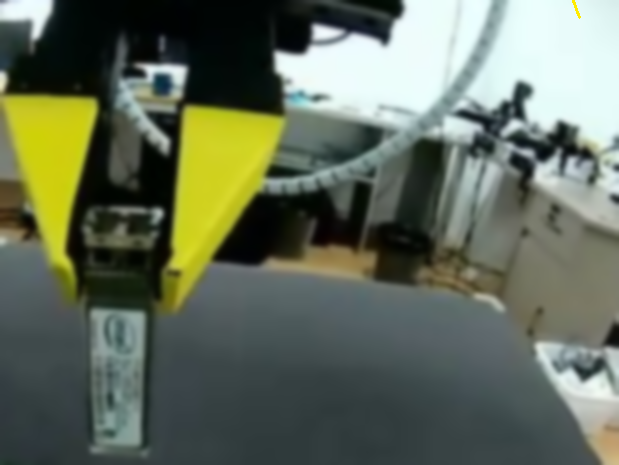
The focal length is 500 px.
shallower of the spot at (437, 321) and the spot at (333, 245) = spot at (437, 321)
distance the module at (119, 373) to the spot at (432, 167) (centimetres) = 275
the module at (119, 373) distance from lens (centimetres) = 11
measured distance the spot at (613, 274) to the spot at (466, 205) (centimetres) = 99
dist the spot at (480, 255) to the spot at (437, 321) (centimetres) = 196
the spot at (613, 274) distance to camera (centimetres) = 174
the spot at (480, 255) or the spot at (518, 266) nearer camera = spot at (518, 266)
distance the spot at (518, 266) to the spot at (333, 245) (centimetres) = 107
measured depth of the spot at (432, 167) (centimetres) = 273
